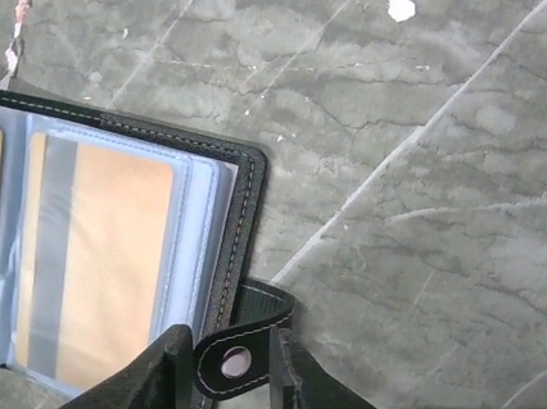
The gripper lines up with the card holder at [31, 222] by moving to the left.
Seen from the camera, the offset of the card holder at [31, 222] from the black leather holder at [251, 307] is 7.5 centimetres left, 2.8 centimetres up and 0.9 centimetres forward.
